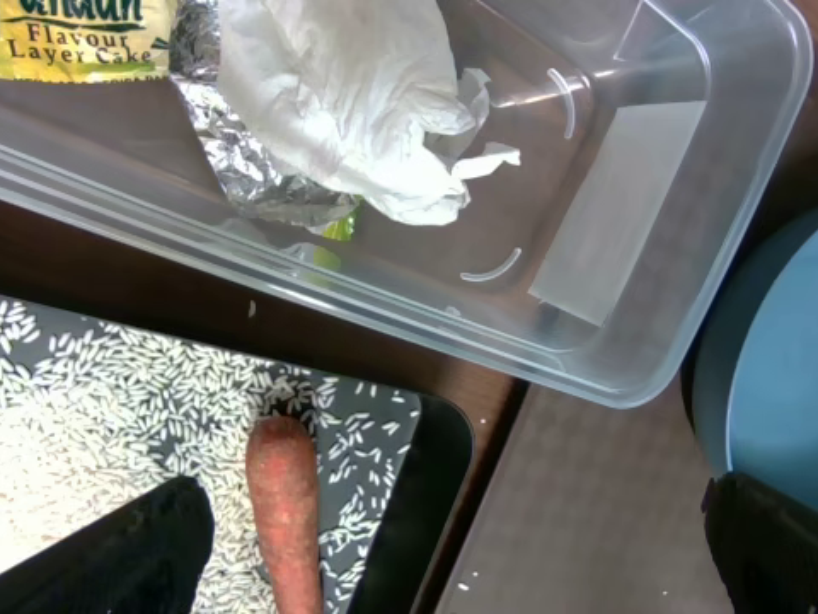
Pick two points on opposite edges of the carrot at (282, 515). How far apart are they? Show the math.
Actual size: about 2.3 cm
Opposite edges: (257, 518), (316, 513)
Apparent size = sqrt((316 - 257)^2 + (518 - 513)^2) = 59 px
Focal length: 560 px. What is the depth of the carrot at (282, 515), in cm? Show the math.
Distance = focal length * actual size / apparent size = 560 * 2.3 / 59 = 21.8 cm
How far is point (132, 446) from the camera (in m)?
0.21
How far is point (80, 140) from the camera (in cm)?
18.5
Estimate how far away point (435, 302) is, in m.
0.25
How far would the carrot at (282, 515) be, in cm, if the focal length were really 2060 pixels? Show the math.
Distance = focal length * actual size / apparent size = 2060 * 2.3 / 59 = 80.3 cm
